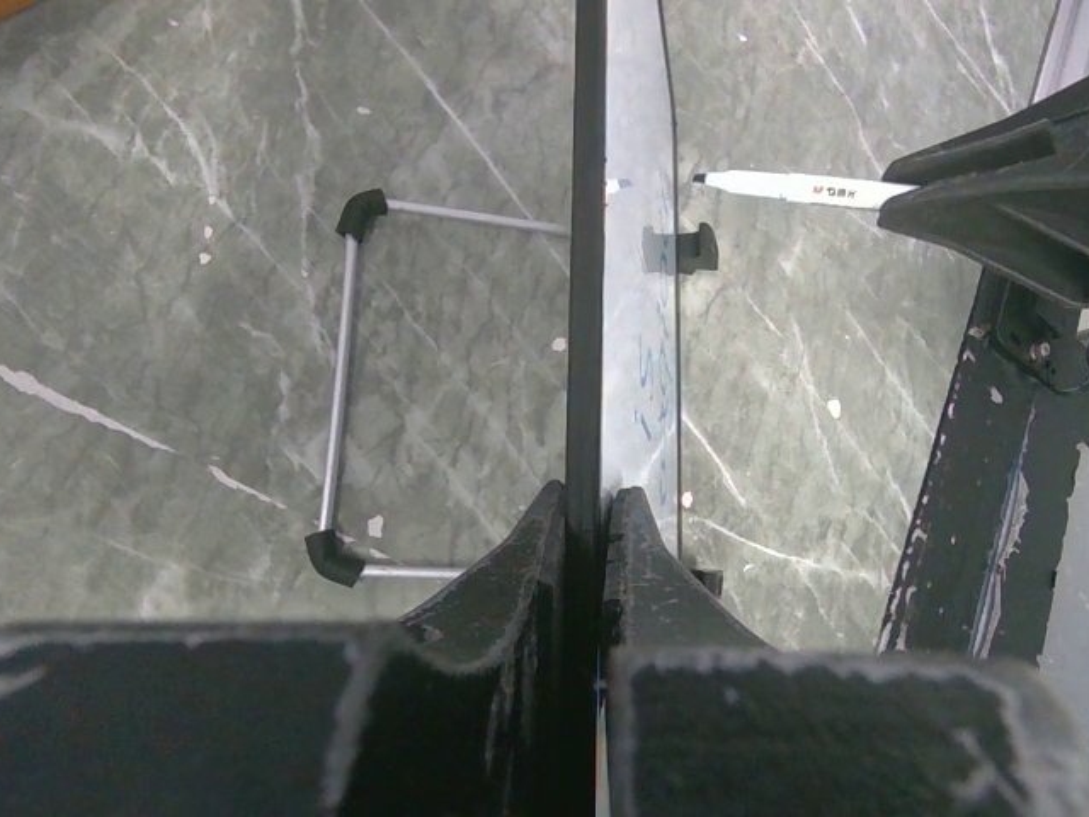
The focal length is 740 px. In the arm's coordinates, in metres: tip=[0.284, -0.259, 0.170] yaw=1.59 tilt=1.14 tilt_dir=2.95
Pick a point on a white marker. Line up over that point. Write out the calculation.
White marker: pixel (860, 194)
Spot straight below the gripper: (439, 532)
Error right in the image ≈ 0.114 m
Error up in the image ≈ 0.114 m
Image right, in the arm's axes = (cos(yaw), sin(yaw)) = (cos(1.59), sin(1.59)) = (-0.019, 1.000)
Image up, in the arm's axes = (-sin(yaw), cos(yaw)) = (-1.000, -0.019)
Move = error right * image right + error up * image up = 0.114 * (-0.019, 1.000) + 0.114 * (-1.000, -0.019) = (-0.116, 0.112) m
New position = tip + move = (0.284, -0.259) + (-0.116, 0.112) = (0.168, -0.147) m
Length of the move = sqrt((-0.116)^2 + 0.112^2) = 0.161 m
Already lined up (within 0.02 m)? 0.161 >= 0.02, so no
